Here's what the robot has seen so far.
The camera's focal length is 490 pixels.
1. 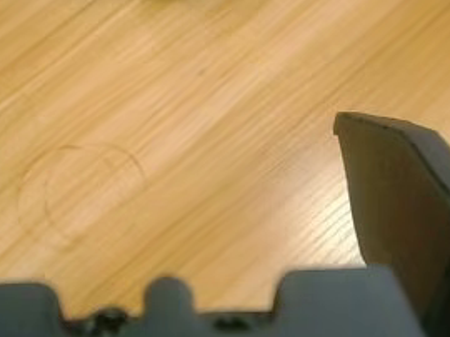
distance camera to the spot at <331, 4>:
32.0cm
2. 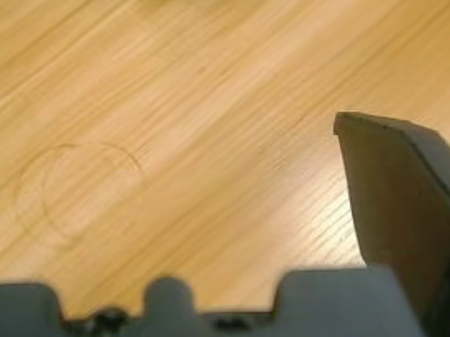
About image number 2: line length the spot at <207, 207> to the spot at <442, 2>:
19.4cm
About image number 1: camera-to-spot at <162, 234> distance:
27.0cm
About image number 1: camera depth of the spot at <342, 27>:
31.5cm
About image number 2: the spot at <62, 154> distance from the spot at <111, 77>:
5.5cm
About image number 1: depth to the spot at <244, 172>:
28.4cm
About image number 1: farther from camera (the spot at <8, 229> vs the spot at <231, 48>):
the spot at <231, 48>
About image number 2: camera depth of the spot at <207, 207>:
27.4cm
